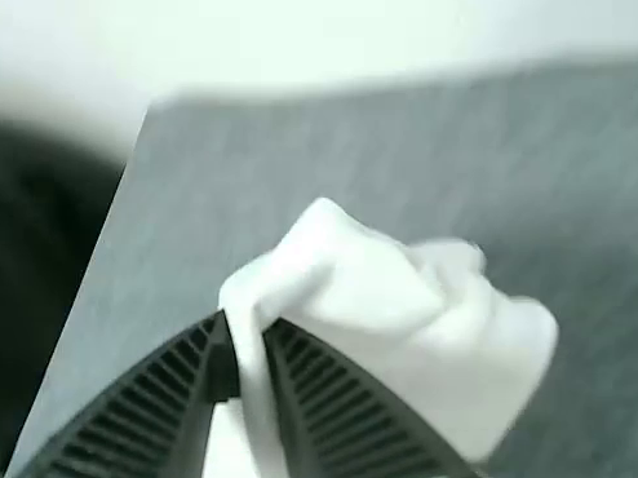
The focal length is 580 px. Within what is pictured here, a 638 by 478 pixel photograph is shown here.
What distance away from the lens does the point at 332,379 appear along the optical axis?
108 mm

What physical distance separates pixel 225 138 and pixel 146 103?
0.465ft

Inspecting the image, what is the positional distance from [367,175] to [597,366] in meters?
0.203

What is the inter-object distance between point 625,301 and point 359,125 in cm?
23.1

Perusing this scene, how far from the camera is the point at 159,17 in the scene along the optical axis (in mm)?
499

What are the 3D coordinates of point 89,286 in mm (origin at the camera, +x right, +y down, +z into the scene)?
(-203, 42, 506)

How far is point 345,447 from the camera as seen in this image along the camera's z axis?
0.300 ft

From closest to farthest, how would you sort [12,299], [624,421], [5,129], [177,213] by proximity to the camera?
[624,421] < [177,213] < [12,299] < [5,129]

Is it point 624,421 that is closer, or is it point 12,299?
point 624,421

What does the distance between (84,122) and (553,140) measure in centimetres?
51.9

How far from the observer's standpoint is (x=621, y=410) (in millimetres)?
327

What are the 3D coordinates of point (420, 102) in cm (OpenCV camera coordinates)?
(8.0, -10.8, 46.8)

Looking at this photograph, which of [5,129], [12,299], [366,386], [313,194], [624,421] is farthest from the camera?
[5,129]

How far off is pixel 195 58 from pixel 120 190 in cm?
14.4

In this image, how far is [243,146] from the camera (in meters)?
0.515

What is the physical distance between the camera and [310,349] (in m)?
0.117

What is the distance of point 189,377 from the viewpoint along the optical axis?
0.110m

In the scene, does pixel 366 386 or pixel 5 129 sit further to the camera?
pixel 5 129

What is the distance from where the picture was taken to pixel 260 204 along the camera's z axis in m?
0.477

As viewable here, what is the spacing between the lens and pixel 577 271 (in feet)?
1.202

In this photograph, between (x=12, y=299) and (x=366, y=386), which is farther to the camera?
(x=12, y=299)

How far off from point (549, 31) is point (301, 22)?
0.605 feet

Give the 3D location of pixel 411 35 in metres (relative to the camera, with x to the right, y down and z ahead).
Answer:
(0.071, -0.157, 0.454)
